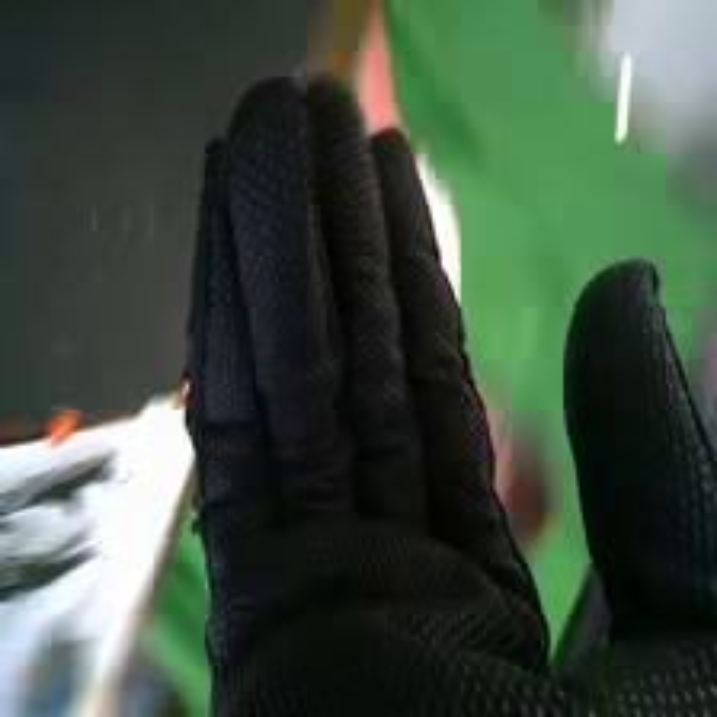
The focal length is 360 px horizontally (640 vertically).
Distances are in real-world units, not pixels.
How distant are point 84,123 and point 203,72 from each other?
0.229 ft

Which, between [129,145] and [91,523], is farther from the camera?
[91,523]

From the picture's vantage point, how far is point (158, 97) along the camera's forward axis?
189 millimetres

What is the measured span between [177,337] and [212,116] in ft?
0.34

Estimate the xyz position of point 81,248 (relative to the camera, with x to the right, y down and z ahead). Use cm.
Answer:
(-13.7, -3.0, 17.5)

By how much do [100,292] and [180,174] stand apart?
0.06 metres

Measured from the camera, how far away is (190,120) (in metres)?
0.21

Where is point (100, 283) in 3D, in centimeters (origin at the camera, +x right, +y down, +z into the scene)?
(-14.0, -2.2, 19.2)

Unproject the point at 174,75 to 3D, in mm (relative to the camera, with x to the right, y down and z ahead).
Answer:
(-102, -86, 195)

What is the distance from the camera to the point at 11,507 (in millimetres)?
188

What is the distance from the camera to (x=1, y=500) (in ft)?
0.60

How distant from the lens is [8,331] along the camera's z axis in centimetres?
15.6

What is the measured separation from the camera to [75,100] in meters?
0.15

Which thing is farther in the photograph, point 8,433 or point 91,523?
point 91,523

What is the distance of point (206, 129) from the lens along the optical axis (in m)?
0.23

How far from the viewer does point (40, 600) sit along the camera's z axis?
23.0 centimetres

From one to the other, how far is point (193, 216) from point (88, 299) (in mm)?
73

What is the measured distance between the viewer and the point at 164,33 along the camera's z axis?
0.600 feet

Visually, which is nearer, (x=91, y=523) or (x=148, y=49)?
(x=148, y=49)

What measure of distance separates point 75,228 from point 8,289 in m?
0.03

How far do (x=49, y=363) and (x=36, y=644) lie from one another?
0.14 m
